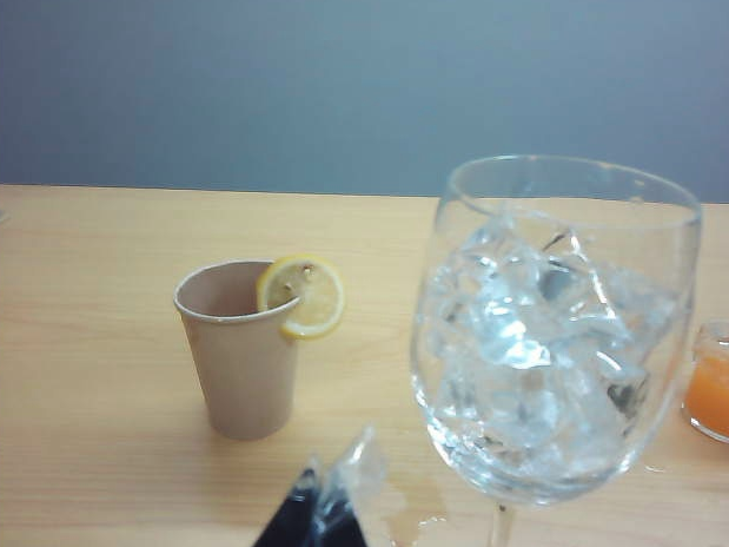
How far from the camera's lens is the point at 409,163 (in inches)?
29.74

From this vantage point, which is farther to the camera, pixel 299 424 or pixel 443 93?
pixel 443 93

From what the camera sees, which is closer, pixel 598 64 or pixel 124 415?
pixel 124 415

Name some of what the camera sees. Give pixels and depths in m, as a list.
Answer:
- lemon slice (305, 295): 0.302 m
- paper cup (242, 353): 0.292 m

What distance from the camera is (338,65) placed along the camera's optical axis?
0.687 m

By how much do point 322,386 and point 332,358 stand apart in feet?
0.112

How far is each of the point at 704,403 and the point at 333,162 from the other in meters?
0.544

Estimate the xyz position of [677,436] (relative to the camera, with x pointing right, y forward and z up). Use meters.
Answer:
(0.202, 0.343, -0.105)

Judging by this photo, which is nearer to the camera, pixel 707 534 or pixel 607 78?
pixel 707 534

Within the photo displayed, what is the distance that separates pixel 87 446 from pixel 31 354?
0.412 feet

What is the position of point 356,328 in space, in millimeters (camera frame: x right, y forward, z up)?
(-7, 448, -46)

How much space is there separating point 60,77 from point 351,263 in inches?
18.29

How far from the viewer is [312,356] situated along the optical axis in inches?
16.14

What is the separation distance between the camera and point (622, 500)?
29.7cm

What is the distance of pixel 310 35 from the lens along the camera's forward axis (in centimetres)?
67.0

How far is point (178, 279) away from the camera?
20.48 inches

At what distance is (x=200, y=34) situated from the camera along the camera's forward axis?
2.198 feet

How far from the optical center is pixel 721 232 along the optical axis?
0.683 metres
